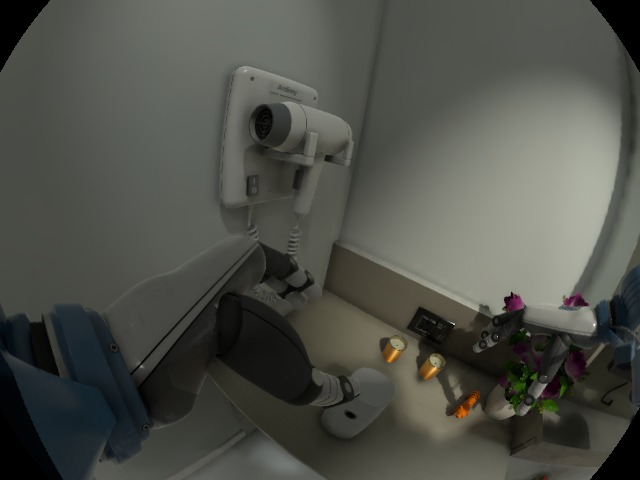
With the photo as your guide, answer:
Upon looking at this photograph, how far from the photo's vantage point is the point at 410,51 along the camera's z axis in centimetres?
37.4

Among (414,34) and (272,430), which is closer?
(272,430)

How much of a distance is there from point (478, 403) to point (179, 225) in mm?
762

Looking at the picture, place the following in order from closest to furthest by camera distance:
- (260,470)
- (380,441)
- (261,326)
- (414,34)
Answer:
(261,326)
(380,441)
(414,34)
(260,470)

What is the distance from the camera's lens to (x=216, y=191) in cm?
28.3

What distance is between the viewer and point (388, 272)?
56.8 centimetres

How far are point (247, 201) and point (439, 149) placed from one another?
438mm

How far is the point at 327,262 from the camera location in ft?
2.23

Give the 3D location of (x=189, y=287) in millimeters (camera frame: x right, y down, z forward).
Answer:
(-56, 20, 81)

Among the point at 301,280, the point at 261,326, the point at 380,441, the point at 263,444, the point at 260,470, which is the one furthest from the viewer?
the point at 263,444

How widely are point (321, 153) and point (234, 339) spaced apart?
26.5 centimetres

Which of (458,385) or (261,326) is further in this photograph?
(458,385)

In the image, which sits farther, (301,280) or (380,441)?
(380,441)

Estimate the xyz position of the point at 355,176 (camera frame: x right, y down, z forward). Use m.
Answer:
(0.099, -0.177, 0.584)

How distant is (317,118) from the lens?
9.24 inches

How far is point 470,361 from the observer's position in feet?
1.52

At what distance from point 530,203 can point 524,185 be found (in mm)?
44

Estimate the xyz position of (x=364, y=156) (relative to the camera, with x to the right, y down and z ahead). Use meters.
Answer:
(0.120, -0.226, 0.550)

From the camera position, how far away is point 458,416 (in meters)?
0.29

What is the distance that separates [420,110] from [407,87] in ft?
0.23

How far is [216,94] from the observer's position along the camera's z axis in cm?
21.4

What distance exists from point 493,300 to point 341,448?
49.9 centimetres

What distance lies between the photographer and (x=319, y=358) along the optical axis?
0.48 metres
